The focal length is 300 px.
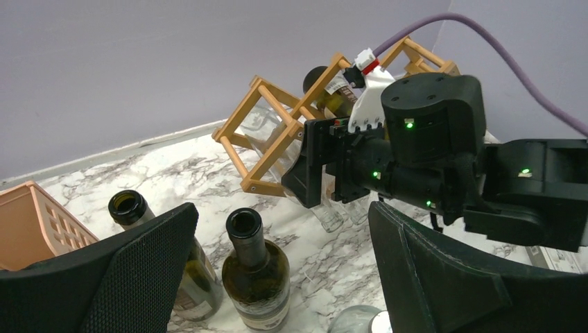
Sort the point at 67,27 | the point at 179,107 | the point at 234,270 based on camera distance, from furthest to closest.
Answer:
the point at 179,107
the point at 67,27
the point at 234,270

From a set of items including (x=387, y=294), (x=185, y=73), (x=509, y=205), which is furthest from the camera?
(x=185, y=73)

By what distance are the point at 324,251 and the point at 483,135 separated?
14.32 inches

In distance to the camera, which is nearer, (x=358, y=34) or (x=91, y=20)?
(x=91, y=20)

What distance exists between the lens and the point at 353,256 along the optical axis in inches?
21.01

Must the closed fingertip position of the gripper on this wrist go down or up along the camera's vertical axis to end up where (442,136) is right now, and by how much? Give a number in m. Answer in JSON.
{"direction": "up", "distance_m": 0.044}

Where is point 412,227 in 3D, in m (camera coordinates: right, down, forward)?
(0.041, 0.020, 0.105)

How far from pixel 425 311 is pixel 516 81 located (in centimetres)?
81.2

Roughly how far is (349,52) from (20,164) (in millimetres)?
780

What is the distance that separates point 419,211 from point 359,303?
0.222m

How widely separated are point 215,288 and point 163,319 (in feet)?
1.113

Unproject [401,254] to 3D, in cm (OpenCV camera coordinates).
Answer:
(3.7, 3.0, 10.7)

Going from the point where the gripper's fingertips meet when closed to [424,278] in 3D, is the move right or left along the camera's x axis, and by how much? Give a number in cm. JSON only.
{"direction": "right", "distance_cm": 4.5}

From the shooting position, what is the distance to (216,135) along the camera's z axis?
48.8cm

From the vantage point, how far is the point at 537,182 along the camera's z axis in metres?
0.213

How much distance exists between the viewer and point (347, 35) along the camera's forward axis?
0.719 m

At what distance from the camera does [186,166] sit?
65.3 cm

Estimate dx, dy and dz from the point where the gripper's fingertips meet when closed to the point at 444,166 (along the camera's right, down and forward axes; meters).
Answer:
(0.127, -0.021, 0.093)

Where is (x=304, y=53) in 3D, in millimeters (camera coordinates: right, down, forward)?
(17, -275, 706)

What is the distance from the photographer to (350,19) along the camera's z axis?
2.269 feet

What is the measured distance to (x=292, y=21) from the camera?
636 mm

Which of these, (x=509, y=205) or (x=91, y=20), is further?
(x=91, y=20)

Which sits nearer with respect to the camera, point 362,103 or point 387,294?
point 387,294

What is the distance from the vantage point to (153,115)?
66.3 centimetres

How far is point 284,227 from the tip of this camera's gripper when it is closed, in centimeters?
42.6

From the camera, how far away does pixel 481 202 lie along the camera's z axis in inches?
9.01

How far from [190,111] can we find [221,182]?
0.197 metres
